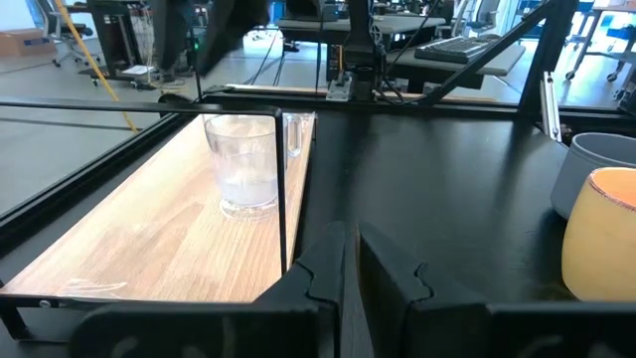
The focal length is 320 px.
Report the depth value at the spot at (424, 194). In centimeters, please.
41.6 cm
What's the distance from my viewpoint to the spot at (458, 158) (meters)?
0.515 m
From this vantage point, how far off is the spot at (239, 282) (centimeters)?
23.5 cm
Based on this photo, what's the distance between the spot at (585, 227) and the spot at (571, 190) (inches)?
4.8 in
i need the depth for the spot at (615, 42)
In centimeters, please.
422.1 cm
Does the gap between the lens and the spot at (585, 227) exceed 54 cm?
no
